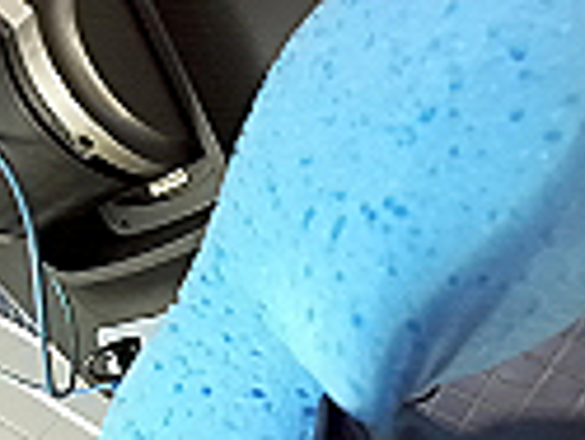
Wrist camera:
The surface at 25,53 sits 18.1 cm from the camera.
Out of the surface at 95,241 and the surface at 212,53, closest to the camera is the surface at 212,53.
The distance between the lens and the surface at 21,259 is 37.0 cm.
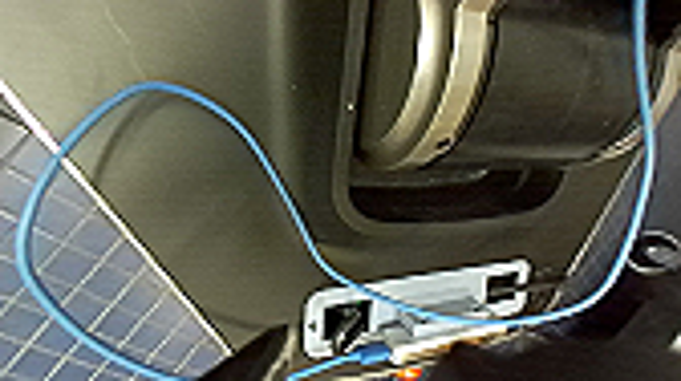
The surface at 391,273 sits 28.2 cm from the camera.
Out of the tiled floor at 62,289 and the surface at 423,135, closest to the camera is the surface at 423,135.
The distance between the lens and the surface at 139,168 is 19.7 cm.
